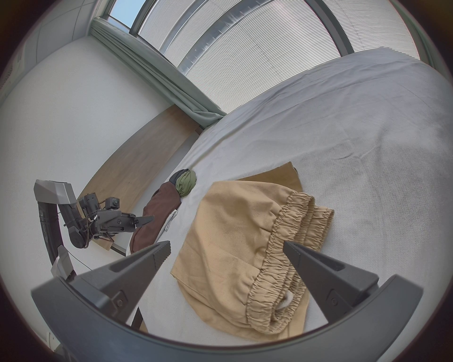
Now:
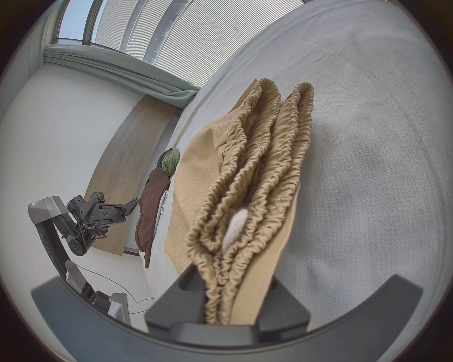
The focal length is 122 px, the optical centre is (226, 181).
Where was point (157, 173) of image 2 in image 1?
[169, 188]
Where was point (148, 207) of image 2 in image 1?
[152, 219]
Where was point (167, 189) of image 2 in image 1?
[176, 209]
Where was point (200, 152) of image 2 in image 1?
[229, 207]
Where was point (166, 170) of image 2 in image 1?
[179, 190]
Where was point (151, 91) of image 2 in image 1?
[180, 103]
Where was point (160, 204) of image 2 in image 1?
[166, 221]
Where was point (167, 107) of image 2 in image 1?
[191, 122]
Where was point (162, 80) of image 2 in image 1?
[193, 96]
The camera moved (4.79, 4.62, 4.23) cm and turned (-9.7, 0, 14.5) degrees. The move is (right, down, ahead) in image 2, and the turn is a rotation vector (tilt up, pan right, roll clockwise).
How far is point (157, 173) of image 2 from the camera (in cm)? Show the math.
In image 1: (169, 188)
Lens distortion: too large to triangulate
Estimated depth ≈ 50.8 cm
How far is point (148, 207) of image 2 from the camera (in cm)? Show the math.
In image 1: (152, 219)
Lens distortion: too large to triangulate
Estimated depth ≈ 42.4 cm
